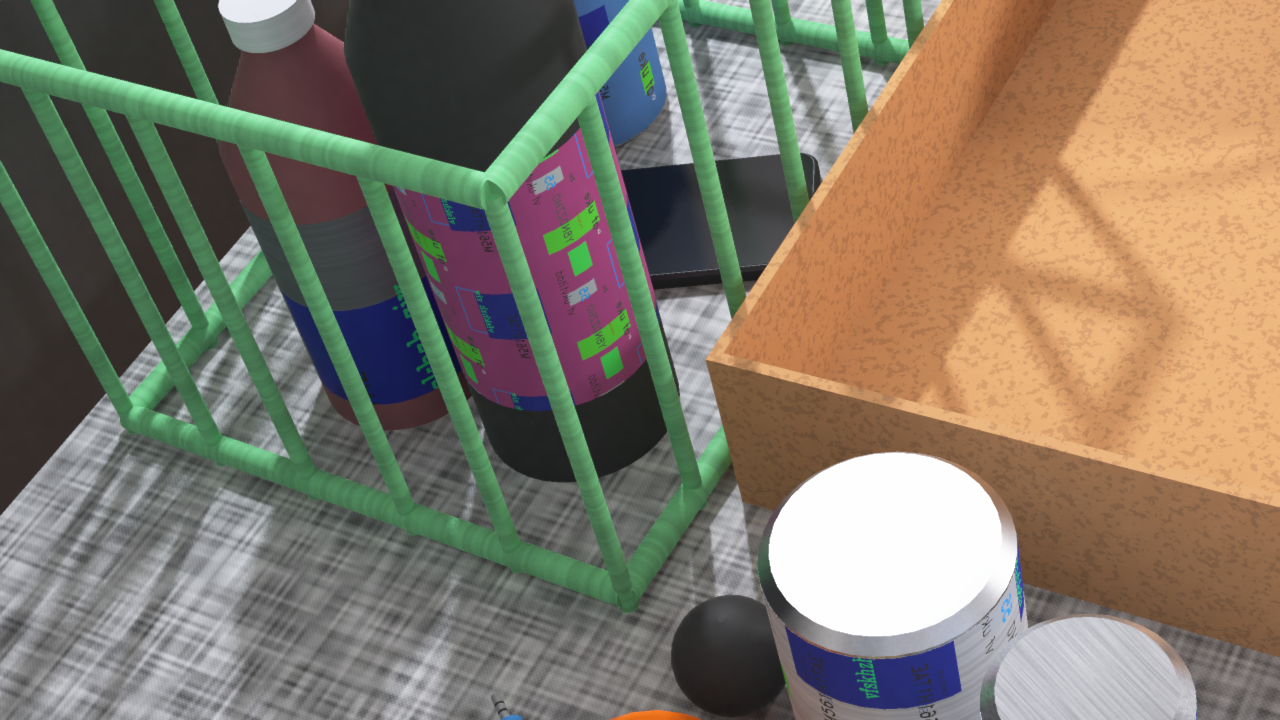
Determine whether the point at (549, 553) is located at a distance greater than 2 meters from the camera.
No

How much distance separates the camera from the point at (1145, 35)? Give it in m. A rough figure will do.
0.90 meters

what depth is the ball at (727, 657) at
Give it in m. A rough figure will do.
0.69 meters

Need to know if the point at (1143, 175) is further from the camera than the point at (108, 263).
No

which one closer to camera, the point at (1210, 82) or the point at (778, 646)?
The point at (778, 646)

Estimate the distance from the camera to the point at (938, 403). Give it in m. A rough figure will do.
0.79 meters

